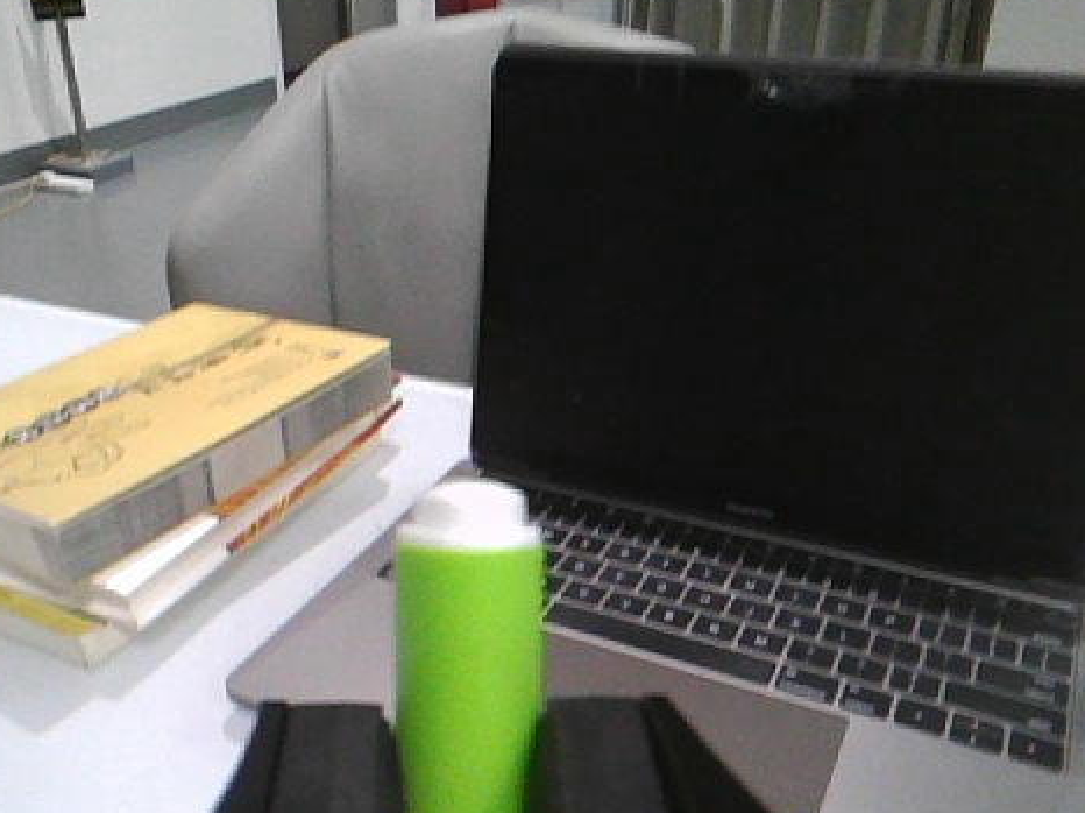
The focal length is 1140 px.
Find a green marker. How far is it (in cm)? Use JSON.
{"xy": [471, 569], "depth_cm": 10.4}
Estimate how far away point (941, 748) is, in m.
0.408
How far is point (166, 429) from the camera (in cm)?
50.9
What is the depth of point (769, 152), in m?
0.487
